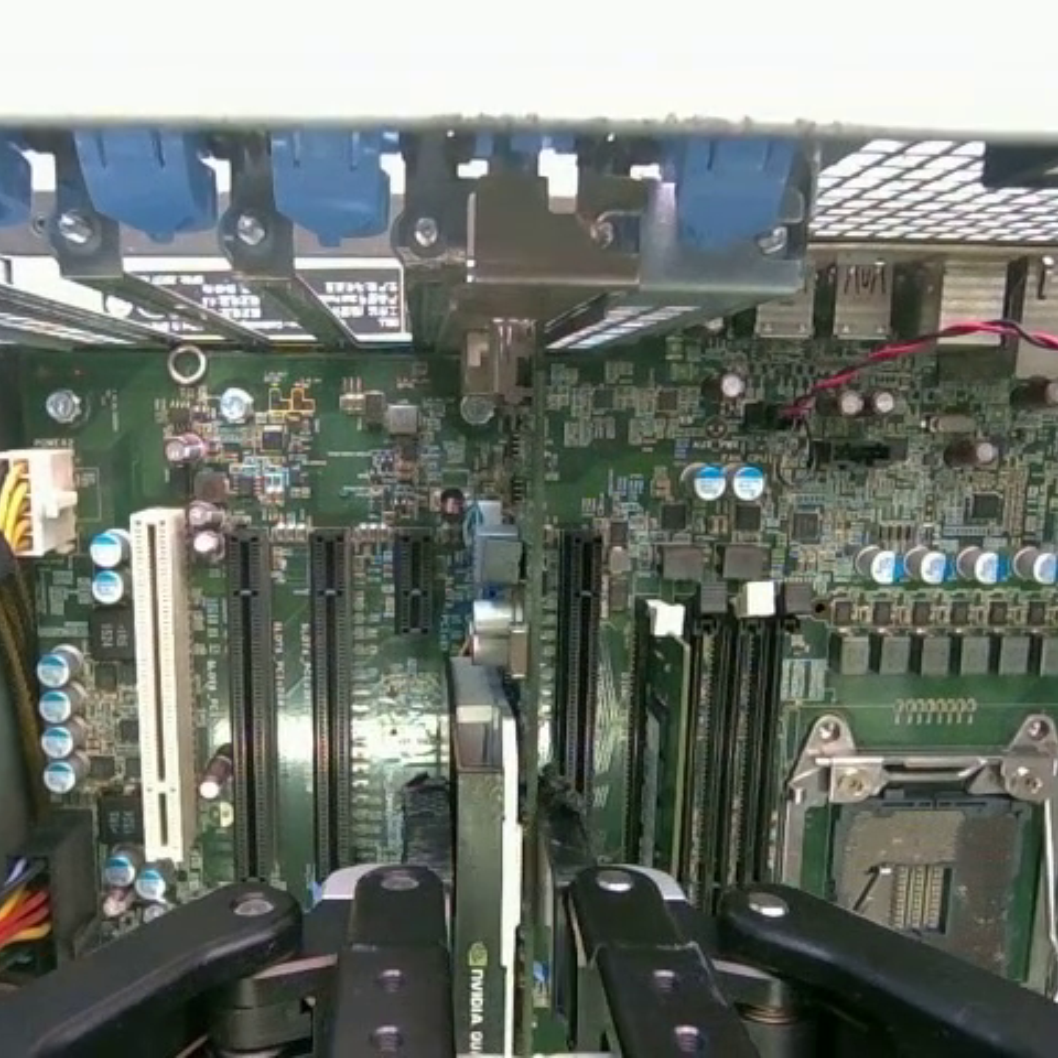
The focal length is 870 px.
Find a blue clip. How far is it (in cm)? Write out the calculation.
Pixel: (333, 177)
Edges: (274, 188), (389, 188)
Apparent size = 389 - 274 = 115 px
Real size ~ 1.2 cm
Distance from the camera = focal length * real size / apparent size = 870 * 1.2 / 115 = 9.1 cm
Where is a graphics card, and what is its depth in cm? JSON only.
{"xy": [486, 816], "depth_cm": 13.9}
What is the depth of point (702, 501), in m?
0.216
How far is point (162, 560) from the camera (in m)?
0.205
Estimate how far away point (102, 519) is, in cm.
21.3
